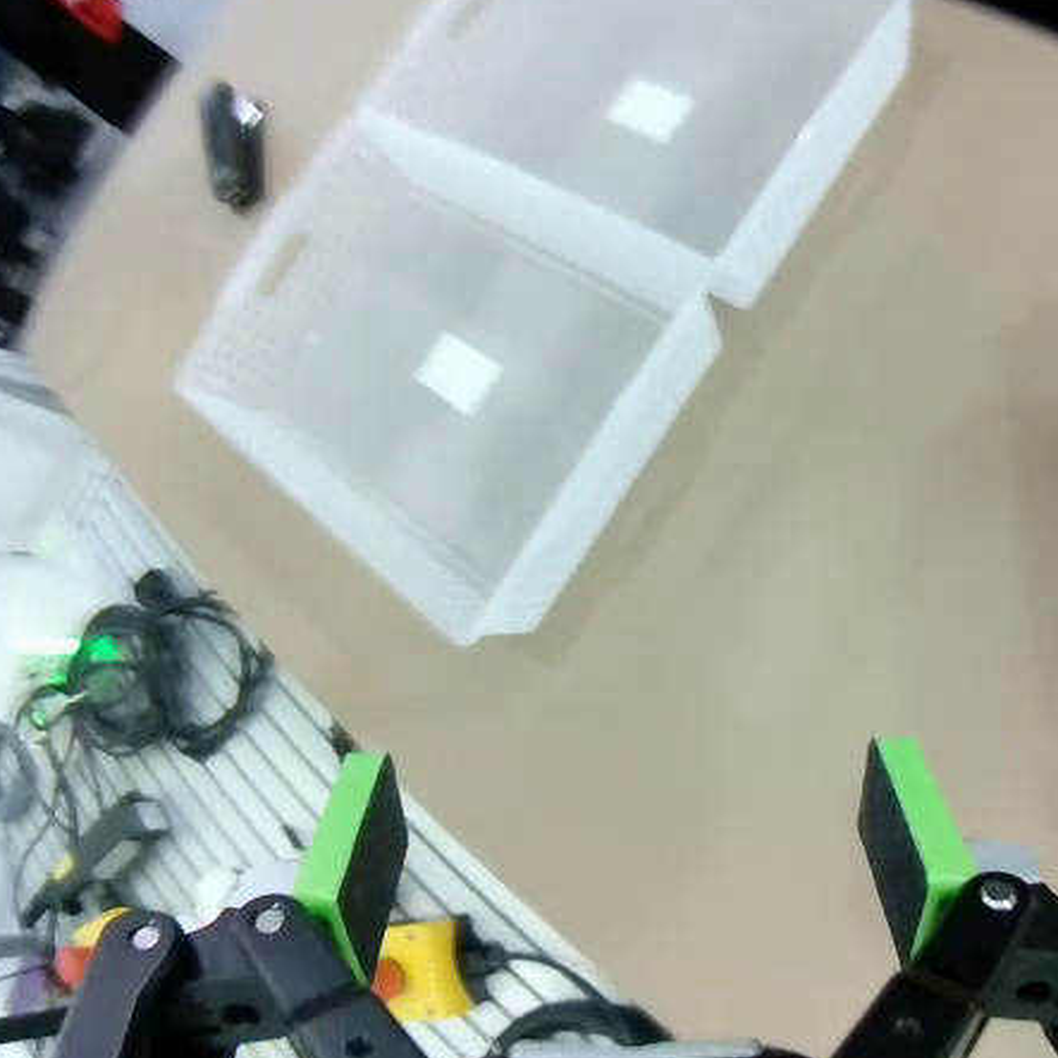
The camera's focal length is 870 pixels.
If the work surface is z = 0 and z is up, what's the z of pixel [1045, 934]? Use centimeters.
31.9
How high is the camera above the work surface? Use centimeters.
42.8
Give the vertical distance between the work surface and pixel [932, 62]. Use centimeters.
0.0
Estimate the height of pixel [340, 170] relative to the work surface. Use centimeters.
6.1
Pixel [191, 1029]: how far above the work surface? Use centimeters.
35.7
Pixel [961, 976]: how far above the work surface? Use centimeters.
33.1
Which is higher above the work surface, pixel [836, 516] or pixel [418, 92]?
pixel [418, 92]
